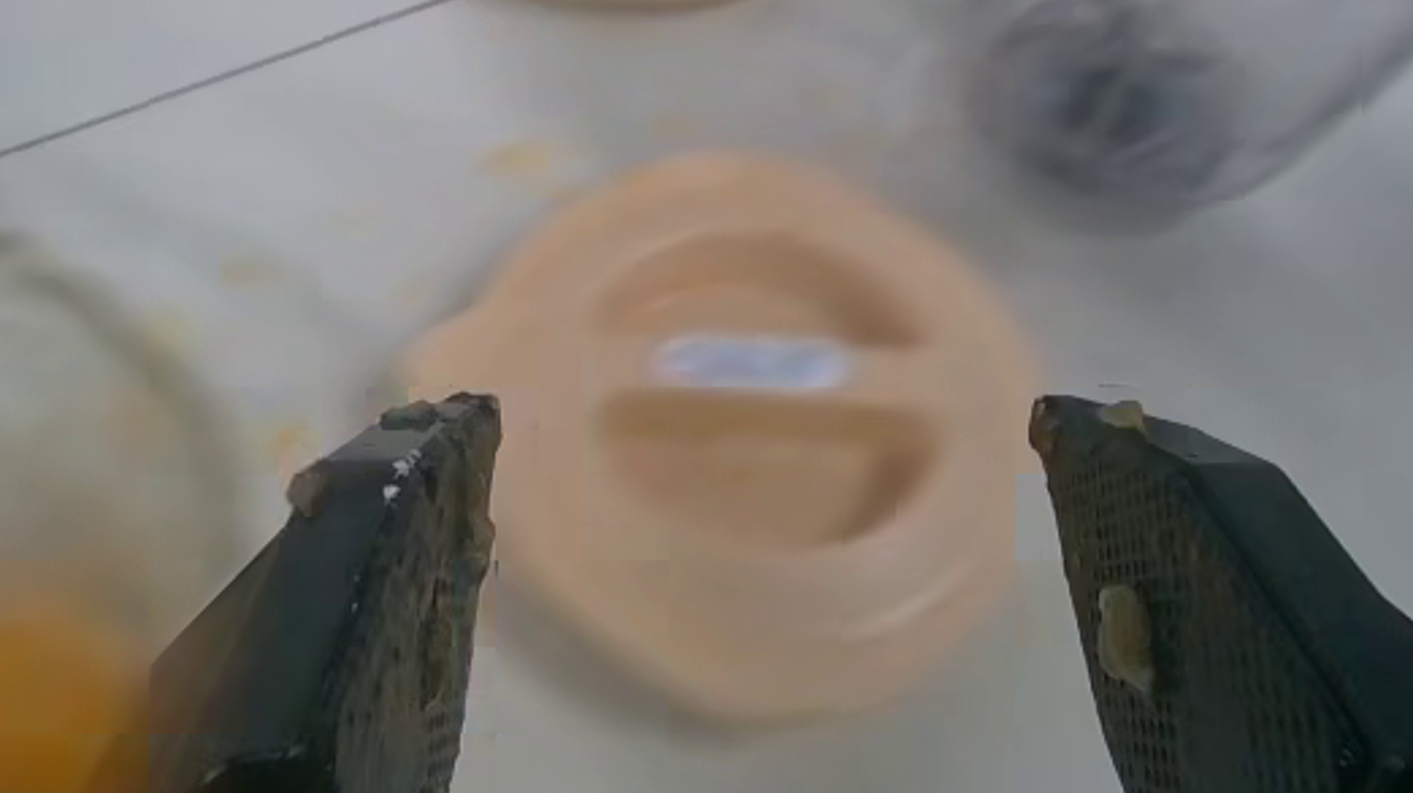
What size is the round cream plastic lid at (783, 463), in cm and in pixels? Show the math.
Real span: about 12.3 cm
Opposite edges: (545, 225), (956, 637)
Apparent span = sqrt((956 - 545)^2 + (637 - 225)^2) = 582 px
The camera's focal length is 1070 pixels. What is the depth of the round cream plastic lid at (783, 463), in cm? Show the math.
Distance = focal length * real span / apparent span = 1070 * 12.3 / 582 = 22.6 cm
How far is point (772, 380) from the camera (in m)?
0.219
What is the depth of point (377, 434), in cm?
8.7
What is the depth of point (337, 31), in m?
0.301
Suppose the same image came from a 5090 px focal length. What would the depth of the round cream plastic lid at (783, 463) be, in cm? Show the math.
Distance = focal length * real span / apparent span = 5090 * 12.3 / 582 = 107.6 cm
